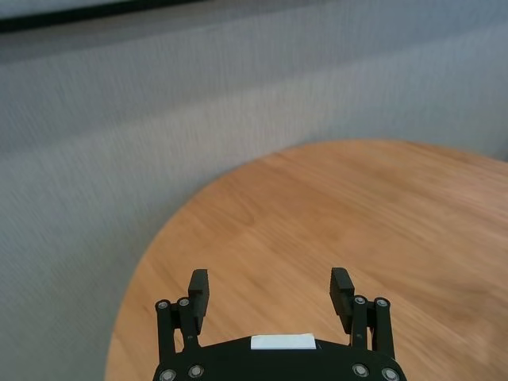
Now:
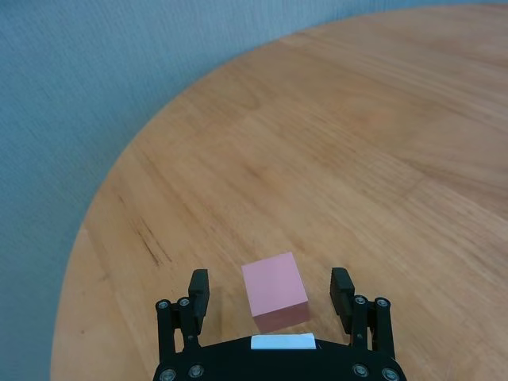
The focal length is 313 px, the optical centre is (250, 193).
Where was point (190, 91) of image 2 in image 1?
[192, 204]
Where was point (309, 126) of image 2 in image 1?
[296, 242]
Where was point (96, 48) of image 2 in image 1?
[115, 170]
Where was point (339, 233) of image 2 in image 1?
[330, 338]
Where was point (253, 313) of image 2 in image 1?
out of view
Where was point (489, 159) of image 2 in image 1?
[425, 274]
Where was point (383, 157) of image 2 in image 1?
[354, 271]
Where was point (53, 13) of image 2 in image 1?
[86, 148]
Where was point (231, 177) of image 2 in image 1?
[239, 288]
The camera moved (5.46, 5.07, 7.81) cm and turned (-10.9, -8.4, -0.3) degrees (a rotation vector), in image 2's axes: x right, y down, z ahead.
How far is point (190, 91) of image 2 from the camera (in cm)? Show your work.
Match in image 1: (192, 204)
Lens distortion: small
Without the rotation = (192, 204) rotated by (10.9, 8.4, 0.3) degrees = (238, 144)
Shift in y = 144 - 91 = 53 px
Pixels from centre = 144 - 193 = -49 px
Depth = (focal length * move down - pixels from centre * move ahead) / shift = (313 * 5.07 - (-49) * 7.81) / 53 = (1586.91 - (-382.69)) / 53 = 1969.6 / 53 = 37.2 cm
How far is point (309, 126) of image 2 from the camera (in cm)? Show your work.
Match in image 1: (296, 242)
Lens distortion: small
Without the rotation = (296, 242) rotated by (10.9, 8.4, 0.3) degrees = (343, 183)
Shift in y = 183 - 126 = 57 px
Pixels from centre = 183 - 193 = -10 px
Depth = (focal length * move down - pixels from centre * move ahead) / shift = (313 * 5.07 - (-10) * 7.81) / 57 = (1586.91 - (-78.1)) / 57 = 1665.01 / 57 = 29.2 cm
